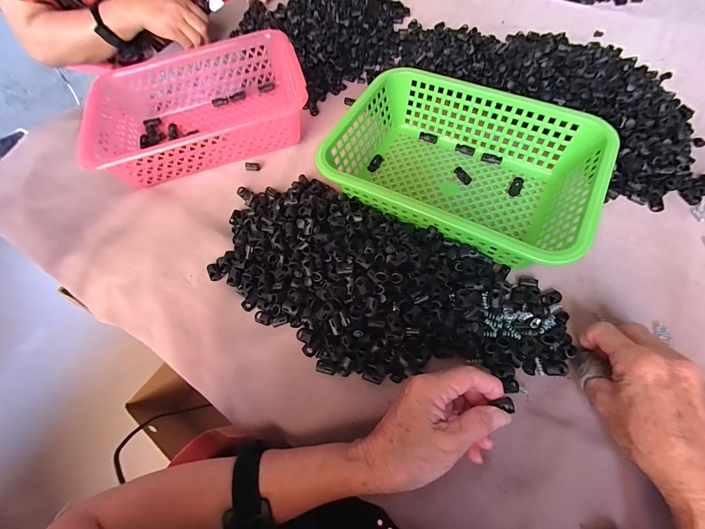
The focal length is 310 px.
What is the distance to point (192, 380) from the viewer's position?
0.34 m

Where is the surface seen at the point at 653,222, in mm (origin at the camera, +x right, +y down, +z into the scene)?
(369, -52, 383)

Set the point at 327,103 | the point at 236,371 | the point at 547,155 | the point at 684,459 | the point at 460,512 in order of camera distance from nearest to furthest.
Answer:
the point at 684,459 → the point at 460,512 → the point at 236,371 → the point at 547,155 → the point at 327,103

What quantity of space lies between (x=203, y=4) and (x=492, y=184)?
0.85 metres

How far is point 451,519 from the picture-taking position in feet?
0.85

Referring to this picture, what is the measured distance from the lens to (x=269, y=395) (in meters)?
0.32

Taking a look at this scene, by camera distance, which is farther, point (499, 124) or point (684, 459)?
point (499, 124)

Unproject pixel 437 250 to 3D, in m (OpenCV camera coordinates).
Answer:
(0.094, -0.015, 0.347)

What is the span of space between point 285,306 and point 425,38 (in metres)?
0.57

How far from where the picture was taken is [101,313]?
39.1cm

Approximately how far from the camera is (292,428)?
304mm

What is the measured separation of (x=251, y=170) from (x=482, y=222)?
0.33m

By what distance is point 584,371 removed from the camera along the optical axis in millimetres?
285

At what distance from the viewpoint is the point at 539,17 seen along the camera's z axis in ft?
2.04

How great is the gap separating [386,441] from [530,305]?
0.21 m

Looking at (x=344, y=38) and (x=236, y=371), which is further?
(x=344, y=38)

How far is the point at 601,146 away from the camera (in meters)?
0.35

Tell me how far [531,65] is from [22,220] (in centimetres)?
77.8

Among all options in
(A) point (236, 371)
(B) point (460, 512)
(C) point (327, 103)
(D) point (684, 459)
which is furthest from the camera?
(C) point (327, 103)

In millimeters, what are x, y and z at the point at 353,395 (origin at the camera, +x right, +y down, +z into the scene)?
(1, 128, 305)

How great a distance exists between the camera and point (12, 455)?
0.80 m

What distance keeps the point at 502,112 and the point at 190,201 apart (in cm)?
42.8

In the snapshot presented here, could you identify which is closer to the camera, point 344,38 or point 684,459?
point 684,459
